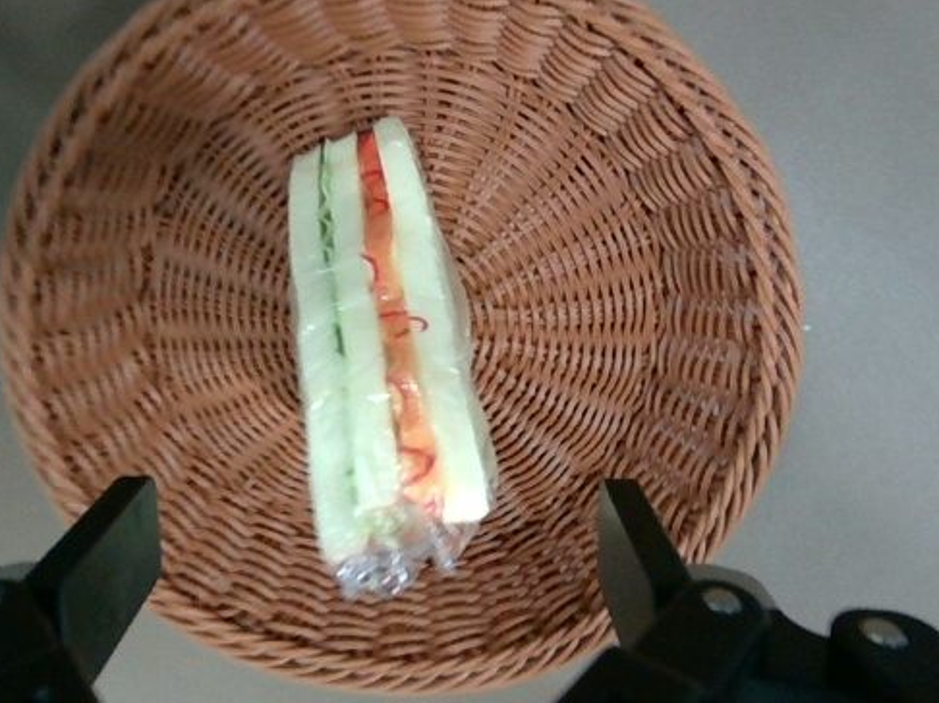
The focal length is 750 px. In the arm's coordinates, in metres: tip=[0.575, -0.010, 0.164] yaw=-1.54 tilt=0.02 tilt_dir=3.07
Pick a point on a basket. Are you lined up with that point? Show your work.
Basket: pixel (628, 221)
Going straight down, the gripper lands at: (397, 395)
Offset right in the picture ≈ 0.090 m
Offset up in the picture ≈ 0.034 m
Picture right, in the arm's axes = (cos(yaw), sin(yaw)) = (cos(-1.54), sin(-1.54)) = (0.031, -1.000)
Picture up, in the arm's axes = (-sin(yaw), cos(yaw)) = (1.000, 0.031)
Move = offset right · picture right + offset up · picture up = 0.090 · (0.031, -1.000) + 0.034 · (1.000, 0.031) = (0.037, -0.089) m
New position = tip + move = (0.575, -0.010) + (0.037, -0.089) = (0.612, -0.099) m
Distance to move = √(0.037² + (-0.089)²) = 0.096 m
Lined up (within 0.02 m)? 0.096 ≥ 0.02, so no
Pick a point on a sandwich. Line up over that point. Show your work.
Sandwich: pixel (383, 356)
Going straight down, the gripper lands at: (397, 395)
Offset right in the picture ≈ -0.005 m
Offset up in the picture ≈ 0.008 m
Picture right, in the arm's axes = (cos(yaw), sin(yaw)) = (cos(-1.54), sin(-1.54)) = (0.031, -1.000)
Picture up, in the arm's axes = (-sin(yaw), cos(yaw)) = (1.000, 0.031)
Move = offset right · picture right + offset up · picture up = -0.005 · (0.031, -1.000) + 0.008 · (1.000, 0.031) = (0.008, 0.005) m
New position = tip + move = (0.575, -0.010) + (0.008, 0.005) = (0.583, -0.005) m
Distance to move = √(0.008² + 0.005²) = 0.009 m
Lined up already (within 0.02 m)? 0.009 < 0.02, so yes
